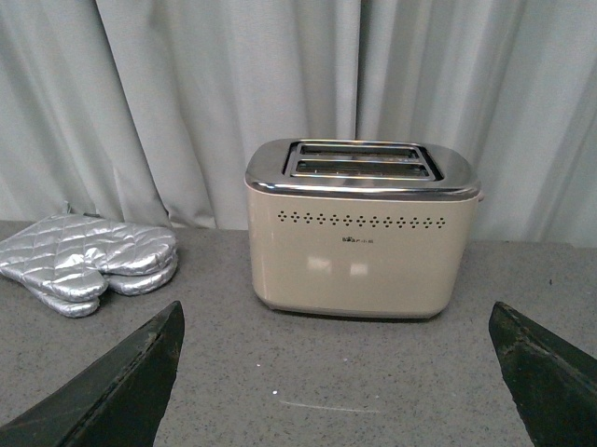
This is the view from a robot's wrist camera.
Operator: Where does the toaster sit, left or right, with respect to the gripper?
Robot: right
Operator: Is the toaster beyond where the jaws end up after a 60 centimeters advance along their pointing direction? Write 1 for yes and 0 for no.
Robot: 0
